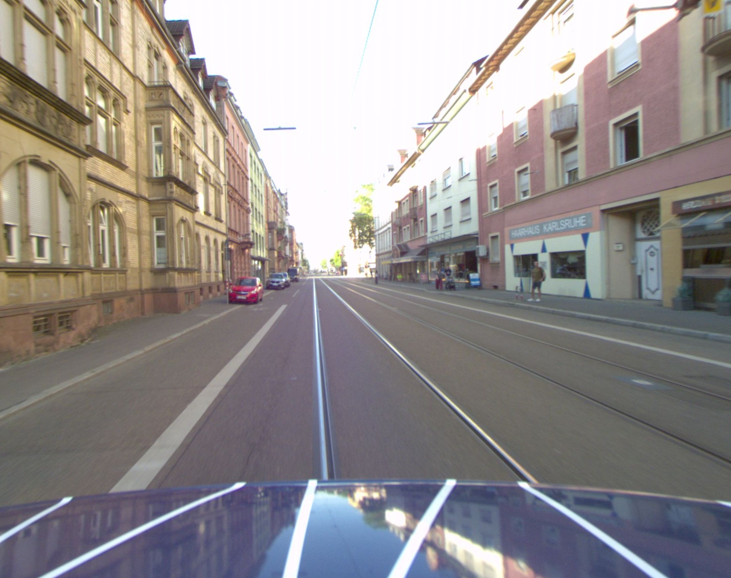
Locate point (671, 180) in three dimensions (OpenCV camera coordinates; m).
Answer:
(9.31, -3.40, 13.97)

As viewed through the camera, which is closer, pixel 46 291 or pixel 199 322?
pixel 46 291

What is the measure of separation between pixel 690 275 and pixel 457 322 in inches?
275

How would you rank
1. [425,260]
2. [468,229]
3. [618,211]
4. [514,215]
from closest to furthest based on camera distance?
[618,211] < [514,215] < [468,229] < [425,260]

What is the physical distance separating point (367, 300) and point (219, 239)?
41.9ft

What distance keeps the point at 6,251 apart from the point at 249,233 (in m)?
34.9

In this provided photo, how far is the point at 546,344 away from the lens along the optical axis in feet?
30.4

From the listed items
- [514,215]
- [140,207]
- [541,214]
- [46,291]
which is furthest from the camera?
[514,215]

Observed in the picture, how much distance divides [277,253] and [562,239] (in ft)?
152

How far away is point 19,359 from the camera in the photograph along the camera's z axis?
681 centimetres

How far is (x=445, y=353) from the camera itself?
827 cm

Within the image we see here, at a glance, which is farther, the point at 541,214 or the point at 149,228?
the point at 541,214

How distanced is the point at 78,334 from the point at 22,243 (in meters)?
2.47

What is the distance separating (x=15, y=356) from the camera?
6.72 m

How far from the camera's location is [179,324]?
1338cm

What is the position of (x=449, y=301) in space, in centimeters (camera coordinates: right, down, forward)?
(401, 59, 2141)

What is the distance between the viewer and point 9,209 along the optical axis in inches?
275

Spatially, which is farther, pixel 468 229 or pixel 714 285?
pixel 468 229

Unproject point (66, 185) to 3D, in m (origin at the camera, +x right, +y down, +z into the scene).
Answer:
(-7.02, -2.40, 8.64)

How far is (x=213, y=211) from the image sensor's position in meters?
26.1

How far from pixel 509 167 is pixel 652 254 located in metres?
10.0

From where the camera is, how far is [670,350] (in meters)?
8.90

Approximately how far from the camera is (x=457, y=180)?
3251cm
